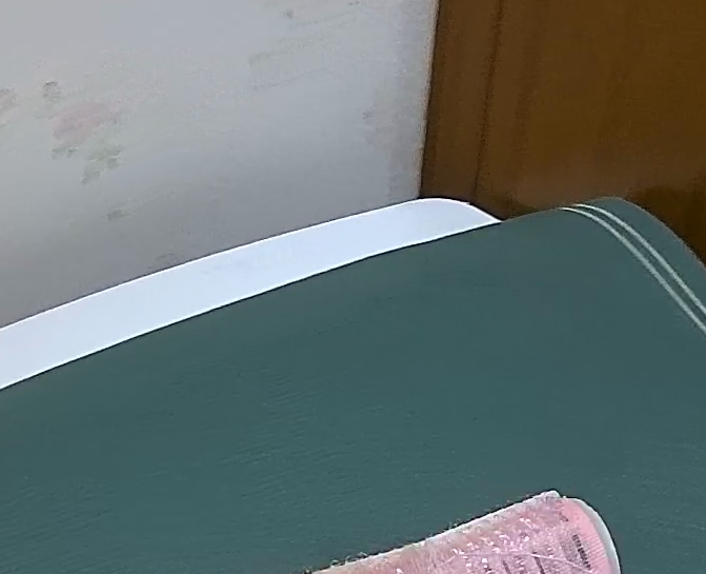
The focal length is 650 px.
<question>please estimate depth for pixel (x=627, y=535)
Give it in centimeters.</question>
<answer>21.3 cm.</answer>
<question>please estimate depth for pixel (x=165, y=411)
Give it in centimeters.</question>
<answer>24.7 cm.</answer>
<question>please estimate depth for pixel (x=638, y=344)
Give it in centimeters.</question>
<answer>29.1 cm.</answer>
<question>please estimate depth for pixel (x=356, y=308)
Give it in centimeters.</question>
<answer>29.7 cm.</answer>
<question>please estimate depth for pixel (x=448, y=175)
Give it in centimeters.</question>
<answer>57.5 cm.</answer>
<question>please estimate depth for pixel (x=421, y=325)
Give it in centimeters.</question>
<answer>29.1 cm.</answer>
